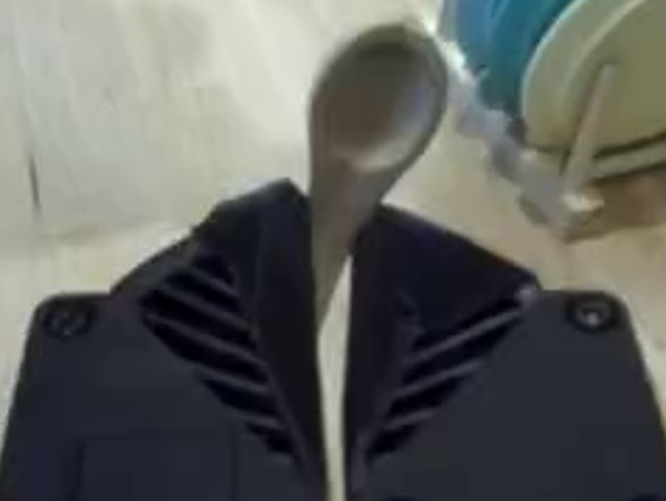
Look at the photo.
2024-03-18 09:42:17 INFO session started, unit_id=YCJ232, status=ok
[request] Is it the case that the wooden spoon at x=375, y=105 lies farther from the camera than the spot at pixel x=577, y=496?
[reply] yes
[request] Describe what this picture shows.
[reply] A black gripper holds a wooden spoon over a pale wooden surface, with blue and cream plates standing in a rack at the upper right.
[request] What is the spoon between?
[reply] The spoon is between the two black jaws of the gripper.
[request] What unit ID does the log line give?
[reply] YCJ232
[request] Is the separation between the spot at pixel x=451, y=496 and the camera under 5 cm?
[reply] no
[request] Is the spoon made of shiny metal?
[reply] No, the spoon looks like it is made of brown wood.
